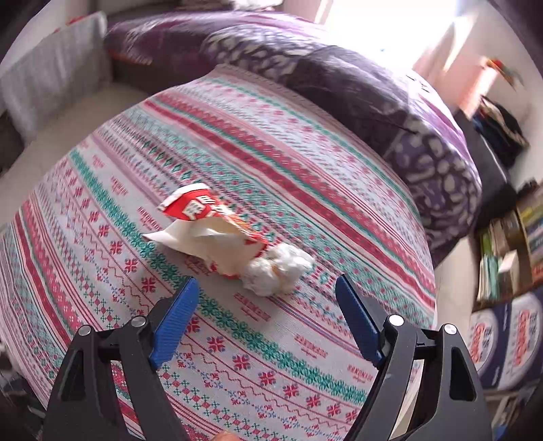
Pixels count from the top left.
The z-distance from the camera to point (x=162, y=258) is 19 centimetres.
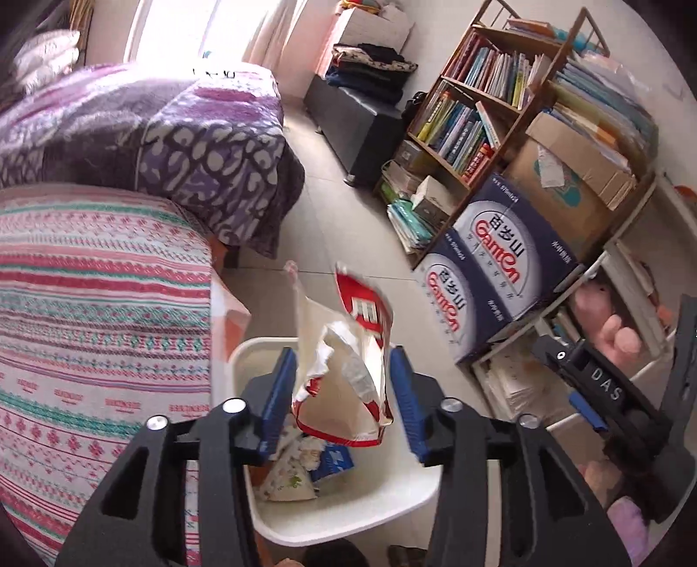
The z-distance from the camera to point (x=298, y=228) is 86 centimetres.
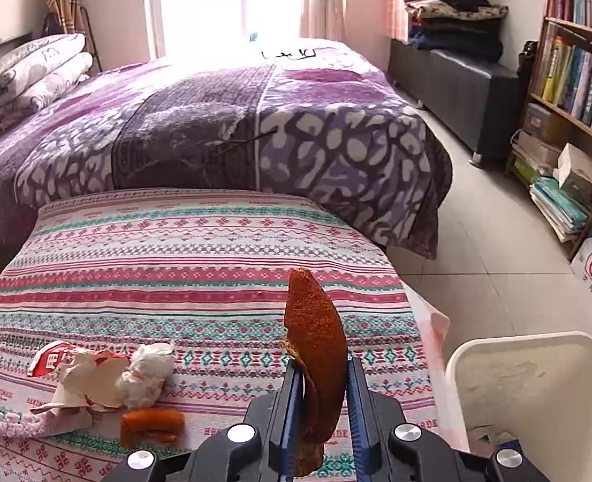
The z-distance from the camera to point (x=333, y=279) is 34 centimetres.
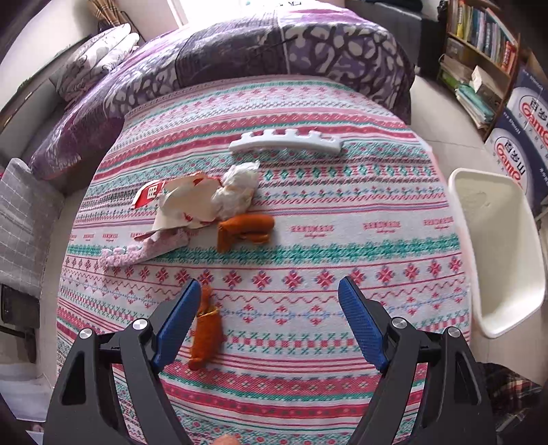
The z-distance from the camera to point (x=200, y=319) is 16 centimetres.
